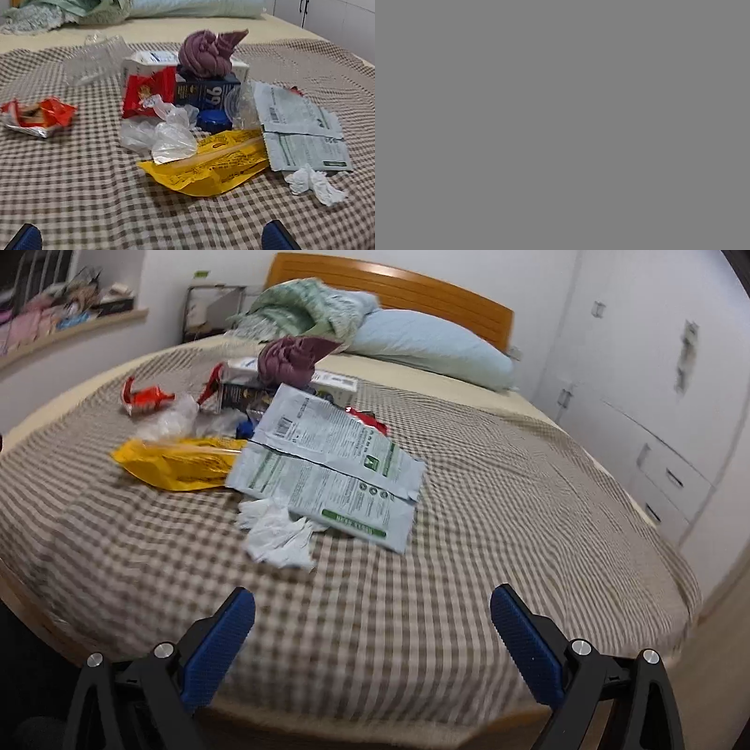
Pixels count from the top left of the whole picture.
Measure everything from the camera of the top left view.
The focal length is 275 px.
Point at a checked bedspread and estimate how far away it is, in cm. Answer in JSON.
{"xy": [88, 213], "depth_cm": 25.5}
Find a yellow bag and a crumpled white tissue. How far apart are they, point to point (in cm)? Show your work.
Yellow bag: pixel (212, 161), depth: about 27.9 cm
Crumpled white tissue: pixel (315, 186), depth: about 26.7 cm
Gap across the image: about 12.4 cm
Depth gap = 27.9 - 26.7 = 1.2 cm
Straight-line distance = sqrt(gap across the image^2 + depth gap^2) = sqrt(12.4^2 + 1.2^2) = 12.5 cm
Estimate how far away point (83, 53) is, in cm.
46.3
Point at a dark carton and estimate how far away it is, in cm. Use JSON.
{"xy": [204, 90], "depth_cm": 36.2}
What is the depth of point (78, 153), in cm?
33.1
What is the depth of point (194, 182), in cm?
25.3
